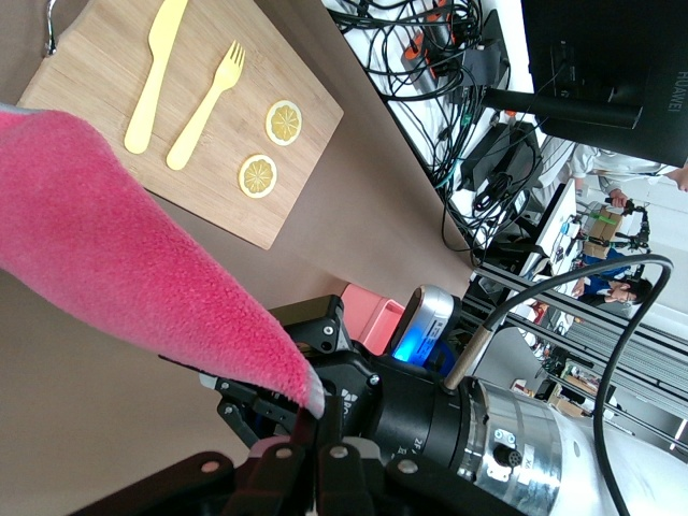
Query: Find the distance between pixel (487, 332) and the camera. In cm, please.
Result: The camera sees pixel (487, 332) at a depth of 26.4 cm.
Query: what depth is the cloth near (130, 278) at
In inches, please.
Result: Relative to the camera, the cloth near (130, 278) sits at a depth of 6.0 in.
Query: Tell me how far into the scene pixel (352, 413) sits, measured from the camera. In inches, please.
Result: The camera sees pixel (352, 413) at a depth of 9.0 in.
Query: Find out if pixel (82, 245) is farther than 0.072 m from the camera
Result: Yes
